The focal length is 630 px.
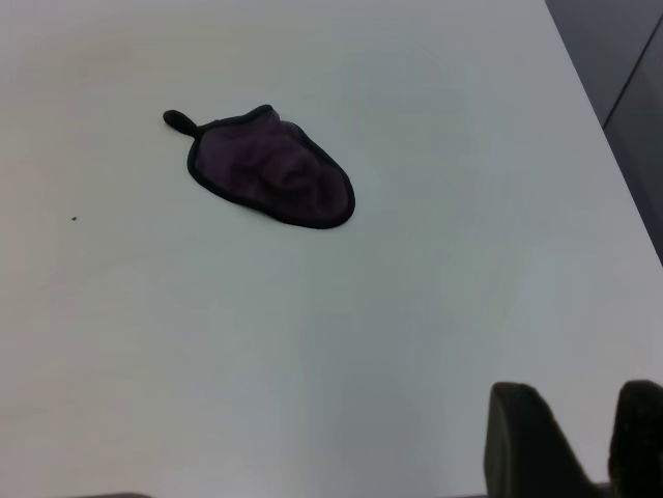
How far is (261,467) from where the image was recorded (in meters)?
0.46

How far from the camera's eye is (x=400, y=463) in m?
0.47

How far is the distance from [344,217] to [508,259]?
0.501 feet

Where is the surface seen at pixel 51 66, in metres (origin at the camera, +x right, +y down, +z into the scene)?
(-0.297, -0.203, 0.688)

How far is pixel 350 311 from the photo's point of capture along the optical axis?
1.754 feet

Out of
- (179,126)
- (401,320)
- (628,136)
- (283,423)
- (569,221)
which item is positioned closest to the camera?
(283,423)

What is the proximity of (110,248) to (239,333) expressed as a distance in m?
0.14

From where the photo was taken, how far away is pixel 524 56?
720 millimetres

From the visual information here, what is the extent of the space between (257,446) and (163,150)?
31.1cm

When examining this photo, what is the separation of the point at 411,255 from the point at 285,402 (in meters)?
0.17

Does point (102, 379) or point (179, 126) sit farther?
point (179, 126)

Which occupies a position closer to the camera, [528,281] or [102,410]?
[102,410]

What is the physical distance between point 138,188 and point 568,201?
410 mm

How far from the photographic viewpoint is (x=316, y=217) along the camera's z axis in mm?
577

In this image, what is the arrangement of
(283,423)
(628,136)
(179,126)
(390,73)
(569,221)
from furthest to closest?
(628,136)
(390,73)
(179,126)
(569,221)
(283,423)

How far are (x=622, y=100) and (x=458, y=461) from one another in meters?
0.59

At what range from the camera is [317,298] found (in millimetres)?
541

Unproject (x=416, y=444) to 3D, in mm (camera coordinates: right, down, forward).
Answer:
(68, 143, 475)

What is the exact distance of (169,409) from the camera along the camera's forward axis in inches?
19.07

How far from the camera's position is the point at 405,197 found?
604 mm

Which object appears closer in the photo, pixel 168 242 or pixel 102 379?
pixel 102 379

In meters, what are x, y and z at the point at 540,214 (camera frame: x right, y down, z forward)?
(0.202, -0.038, 0.598)

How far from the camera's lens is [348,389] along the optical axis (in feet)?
1.63
